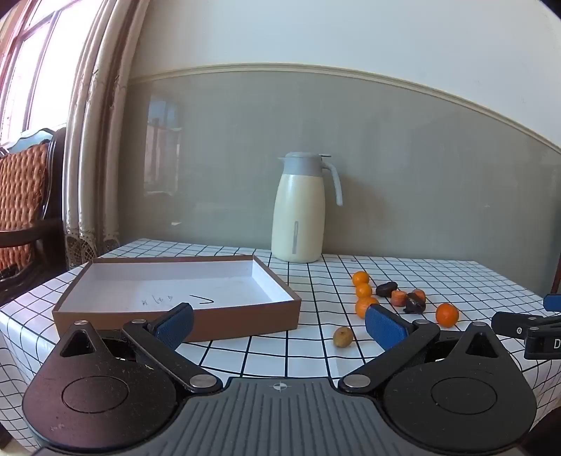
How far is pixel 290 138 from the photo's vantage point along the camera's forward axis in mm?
726

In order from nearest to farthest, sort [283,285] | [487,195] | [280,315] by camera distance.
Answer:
[280,315], [283,285], [487,195]

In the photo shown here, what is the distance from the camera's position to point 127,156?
2.462 ft

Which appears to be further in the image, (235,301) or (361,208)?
(361,208)

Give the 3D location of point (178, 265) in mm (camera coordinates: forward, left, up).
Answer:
(478, 195, -45)

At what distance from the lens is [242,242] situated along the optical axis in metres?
0.788

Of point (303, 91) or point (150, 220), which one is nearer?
point (303, 91)

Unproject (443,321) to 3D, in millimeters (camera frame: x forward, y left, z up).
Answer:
(348, -262, -127)

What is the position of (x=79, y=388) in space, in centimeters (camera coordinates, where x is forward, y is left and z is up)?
(4.5, 5.2, -3.8)

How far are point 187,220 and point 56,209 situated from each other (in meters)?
0.499

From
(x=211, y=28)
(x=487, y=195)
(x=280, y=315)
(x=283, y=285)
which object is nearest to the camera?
(x=280, y=315)

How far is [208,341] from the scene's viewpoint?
309 mm

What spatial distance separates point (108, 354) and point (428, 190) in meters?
0.876

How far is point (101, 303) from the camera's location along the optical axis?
341 mm

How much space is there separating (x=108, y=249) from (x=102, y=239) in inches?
1.49

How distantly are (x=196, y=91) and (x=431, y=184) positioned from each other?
80.8 centimetres

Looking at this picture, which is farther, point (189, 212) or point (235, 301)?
point (189, 212)

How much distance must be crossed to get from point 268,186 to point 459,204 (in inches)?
25.31

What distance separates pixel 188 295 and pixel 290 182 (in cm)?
36.4

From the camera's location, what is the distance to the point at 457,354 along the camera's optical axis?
62 millimetres

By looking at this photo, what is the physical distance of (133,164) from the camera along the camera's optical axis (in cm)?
75.5

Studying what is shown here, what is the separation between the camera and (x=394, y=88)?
0.675 meters

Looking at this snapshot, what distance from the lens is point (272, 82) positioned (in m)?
0.693
